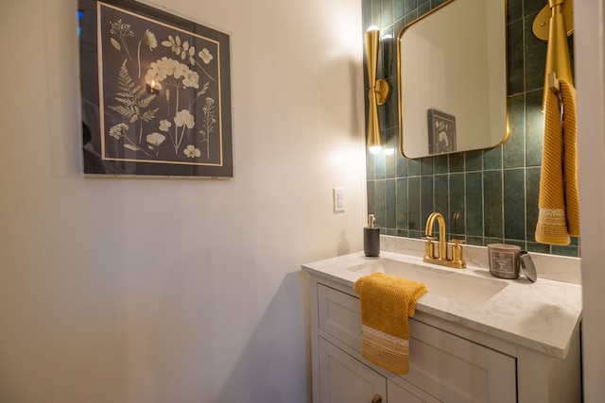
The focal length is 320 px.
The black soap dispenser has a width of 7 centimeters.
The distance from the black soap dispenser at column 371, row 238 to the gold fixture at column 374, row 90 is 65 centimeters.
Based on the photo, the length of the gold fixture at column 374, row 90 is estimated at 55 centimeters.
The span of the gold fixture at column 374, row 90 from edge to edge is 10 centimeters.
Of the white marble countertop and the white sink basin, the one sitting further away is the white sink basin.
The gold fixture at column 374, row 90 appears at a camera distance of 140 centimeters.
